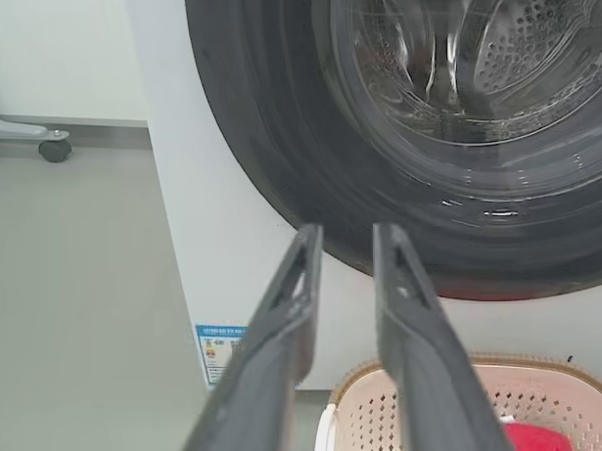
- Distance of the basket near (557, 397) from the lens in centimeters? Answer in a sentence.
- The basket near (557, 397) has a depth from the camera of 48.0 centimeters.
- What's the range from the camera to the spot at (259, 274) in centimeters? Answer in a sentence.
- The spot at (259, 274) lies at roughly 48.4 centimeters from the camera.
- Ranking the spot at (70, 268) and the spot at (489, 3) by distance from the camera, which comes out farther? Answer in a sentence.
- Comparing the spot at (70, 268) with the spot at (489, 3), the object at greater depth is the spot at (70, 268).
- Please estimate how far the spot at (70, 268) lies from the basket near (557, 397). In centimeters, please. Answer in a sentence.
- The 3D distance between the spot at (70, 268) and the basket near (557, 397) comes to 74.7 centimeters.
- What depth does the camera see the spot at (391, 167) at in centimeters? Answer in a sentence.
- The spot at (391, 167) is at a depth of 41.4 centimeters.
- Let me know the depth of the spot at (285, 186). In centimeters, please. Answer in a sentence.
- The spot at (285, 186) has a depth from the camera of 40.3 centimeters.
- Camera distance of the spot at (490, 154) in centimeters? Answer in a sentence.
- The estimated depth of the spot at (490, 154) from the camera is 42.0 centimeters.
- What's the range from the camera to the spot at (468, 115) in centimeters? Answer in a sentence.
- The camera is separated from the spot at (468, 115) by 42.0 centimeters.
